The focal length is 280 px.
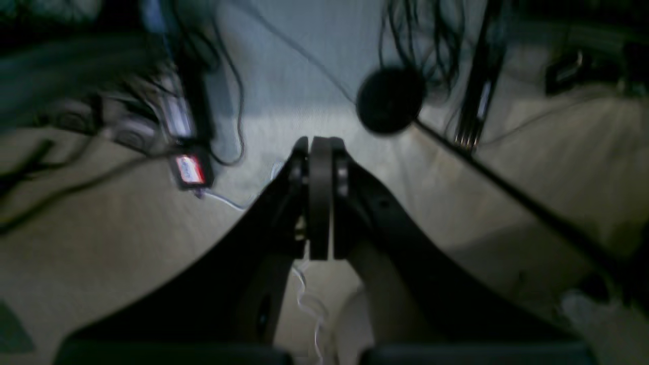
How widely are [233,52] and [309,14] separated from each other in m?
0.121

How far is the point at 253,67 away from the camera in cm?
41.3

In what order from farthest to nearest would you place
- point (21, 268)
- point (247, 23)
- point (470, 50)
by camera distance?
point (21, 268)
point (470, 50)
point (247, 23)

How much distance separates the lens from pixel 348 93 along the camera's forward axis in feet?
1.479

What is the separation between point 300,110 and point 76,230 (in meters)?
0.476

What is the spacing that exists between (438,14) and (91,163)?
613mm

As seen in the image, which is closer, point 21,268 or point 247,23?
point 247,23

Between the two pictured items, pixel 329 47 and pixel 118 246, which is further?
pixel 118 246

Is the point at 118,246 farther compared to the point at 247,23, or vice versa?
the point at 118,246

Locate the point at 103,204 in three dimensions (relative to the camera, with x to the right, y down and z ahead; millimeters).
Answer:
(-405, 40, 505)

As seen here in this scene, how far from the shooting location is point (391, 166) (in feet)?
1.703

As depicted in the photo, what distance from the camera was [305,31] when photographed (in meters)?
0.402

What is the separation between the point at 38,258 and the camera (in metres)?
0.524

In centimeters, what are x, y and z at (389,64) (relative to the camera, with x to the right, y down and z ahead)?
(10.2, -18.8, 44.0)

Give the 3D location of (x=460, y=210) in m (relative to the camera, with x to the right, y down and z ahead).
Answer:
(0.287, 0.058, 0.588)

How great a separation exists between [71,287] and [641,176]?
1.155 m

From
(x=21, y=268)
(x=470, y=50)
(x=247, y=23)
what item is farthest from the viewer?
(x=21, y=268)

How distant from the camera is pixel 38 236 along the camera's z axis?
1.654ft

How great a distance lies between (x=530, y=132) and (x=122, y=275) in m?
0.830

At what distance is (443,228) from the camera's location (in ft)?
1.976

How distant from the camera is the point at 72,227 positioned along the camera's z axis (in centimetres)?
51.1

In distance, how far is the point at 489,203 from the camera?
0.590 meters

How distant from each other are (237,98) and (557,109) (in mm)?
521
